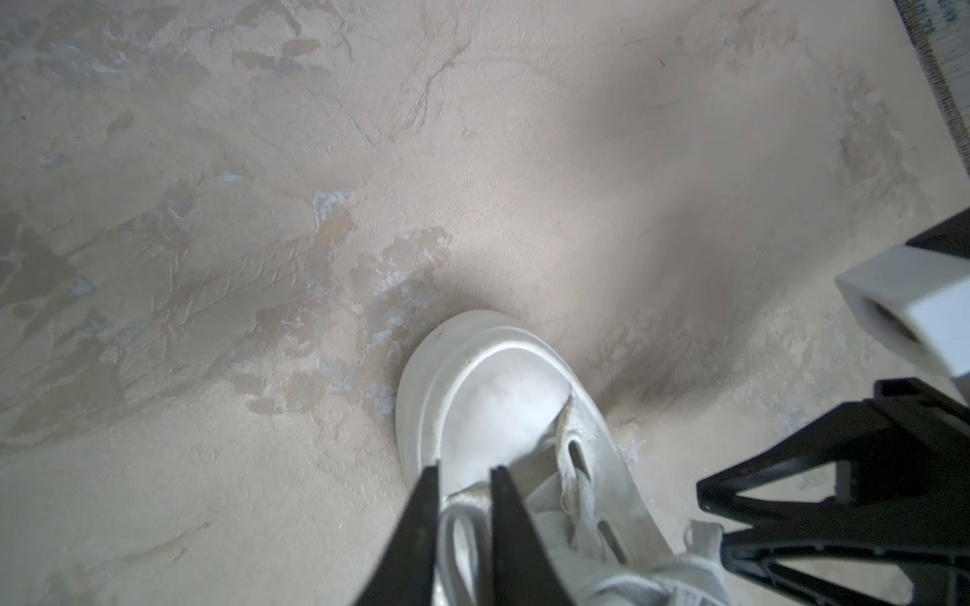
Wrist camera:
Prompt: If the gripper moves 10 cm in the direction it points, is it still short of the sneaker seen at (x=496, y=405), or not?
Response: no

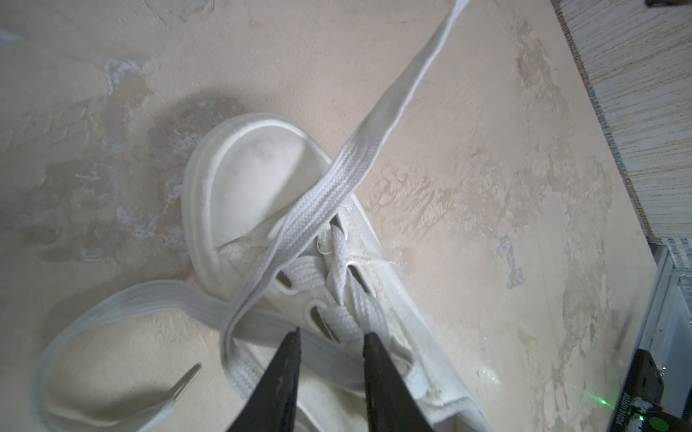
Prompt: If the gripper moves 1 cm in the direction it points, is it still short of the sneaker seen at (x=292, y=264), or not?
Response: yes

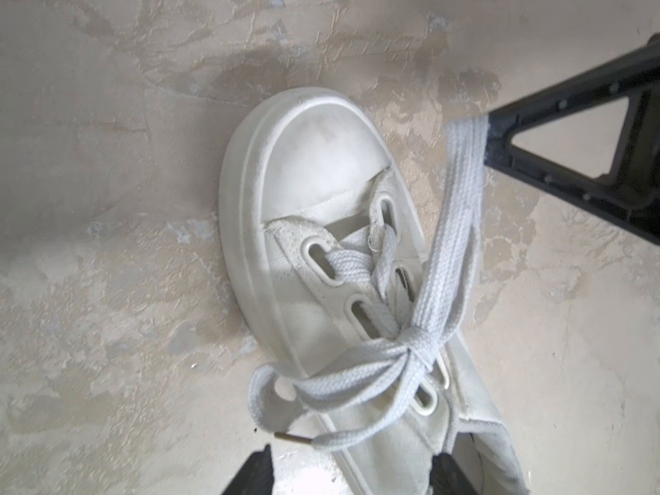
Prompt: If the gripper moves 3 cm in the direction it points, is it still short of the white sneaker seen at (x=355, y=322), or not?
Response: yes

